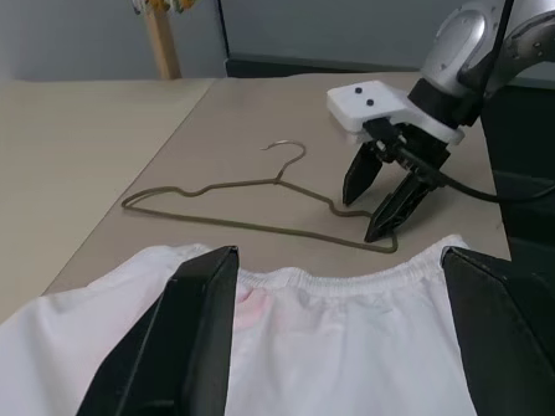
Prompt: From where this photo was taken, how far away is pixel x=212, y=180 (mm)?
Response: 522

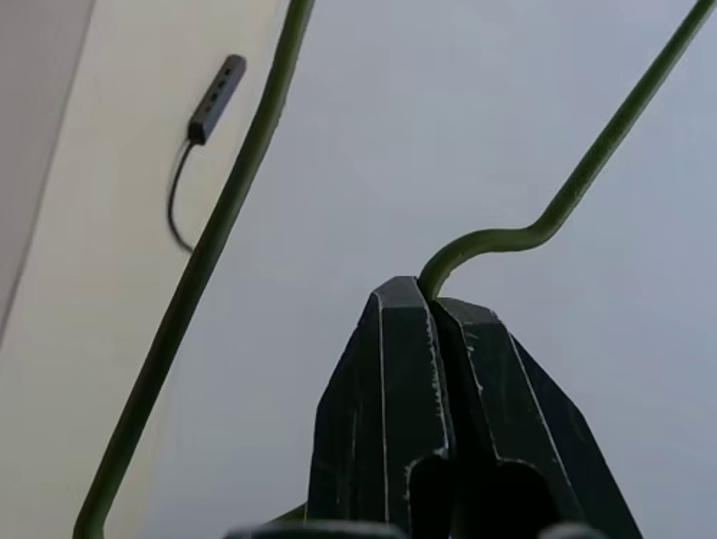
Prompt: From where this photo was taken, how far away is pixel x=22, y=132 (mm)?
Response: 277

